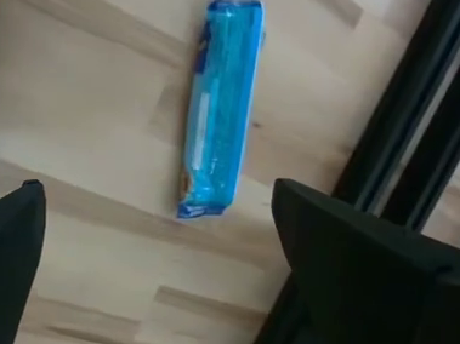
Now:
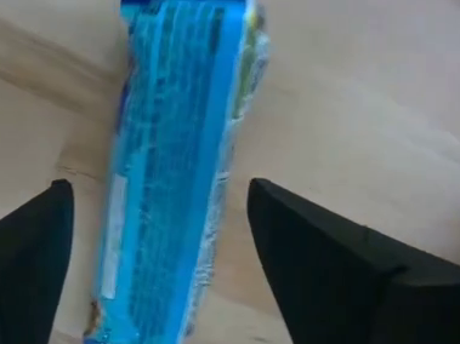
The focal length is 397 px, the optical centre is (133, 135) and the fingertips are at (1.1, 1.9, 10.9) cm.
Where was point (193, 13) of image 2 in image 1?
[241, 13]
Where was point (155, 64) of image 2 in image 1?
[226, 36]
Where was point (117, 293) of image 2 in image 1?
[201, 165]
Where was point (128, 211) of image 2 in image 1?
[209, 111]
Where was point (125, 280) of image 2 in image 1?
[206, 155]
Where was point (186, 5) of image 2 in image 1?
[237, 10]
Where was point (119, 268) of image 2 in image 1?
[203, 148]
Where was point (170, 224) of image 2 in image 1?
[229, 116]
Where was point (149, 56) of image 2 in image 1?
[223, 31]
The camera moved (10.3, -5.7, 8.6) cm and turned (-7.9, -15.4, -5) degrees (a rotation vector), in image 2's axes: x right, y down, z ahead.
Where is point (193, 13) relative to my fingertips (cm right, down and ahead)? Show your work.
Match in image 1: (241, 13)
Lens distortion: small
Corrected for the turn = (241, 13) rotated by (7.9, 15.4, 5) degrees = (394, -54)
Parallax in x = 394 − 193 = 201 px
Pixels from centre = 394 − 133 = 261 px
Depth = (focal length × move right − pixels from centre × move ahead) ÷ parallax = (397 × 10.3 − 261 × 8.6) ÷ 201 = (4089.1 − 2244.6) ÷ 201 = 1844.5 ÷ 201 = 9.2 cm
Right of the camera = (x − centre x) × depth ÷ focal length = (193 − 133) × 9.2 ÷ 397 = 1.4 cm
Down from the camera = (y − centre y) × depth ÷ focal length = (13 − 135) × 9.2 ÷ 397 = -2.8 cm
Offset = (right, down, depth) − fingertips = (1.4, -2.8, 9.2) − (1.1, 1.9, 10.9) = (0.3, -4.7, -1.7) cm
Would closing now pinch that exact spot? no
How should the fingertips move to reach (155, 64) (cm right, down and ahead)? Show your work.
Match in image 1: (226, 36)
Lens distortion: small
Corrected for the turn = (226, 36) rotated by (7.9, 15.4, 5) degrees = (370, -25)
Parallax in x = 370 − 155 = 215 px
Pixels from centre = 370 − 133 = 237 px
Depth = (focal length × move right − pixels from centre × move ahead) ÷ parallax = (397 × 10.3 − 237 × 8.6) ÷ 215 = (4089.1 − 2038.2) ÷ 215 = 2050.9 ÷ 215 = 9.5 cm
Right of the camera = (x − centre x) × depth ÷ focal length = (155 − 133) × 9.5 ÷ 397 = 0.5 cm
Down from the camera = (y − centre y) × depth ÷ focal length = (64 − 135) × 9.5 ÷ 397 = -1.7 cm
Offset = (right, down, depth) − fingertips = (0.5, -1.7, 9.5) − (1.1, 1.9, 10.9) = (-0.6, -3.6, -1.4) cm
Would closing now pinch that exact spot? no
